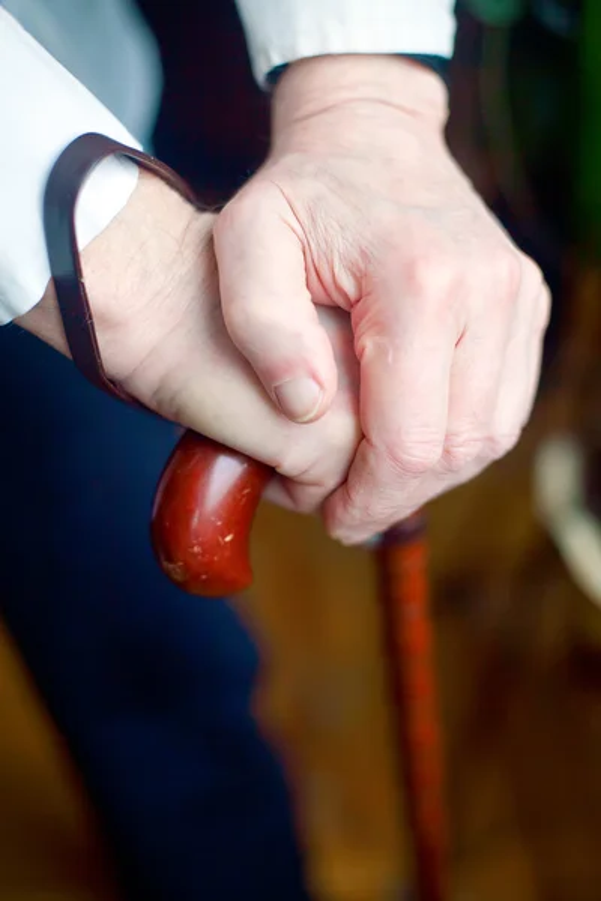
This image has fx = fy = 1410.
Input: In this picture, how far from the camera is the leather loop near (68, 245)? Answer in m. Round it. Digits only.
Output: 0.49
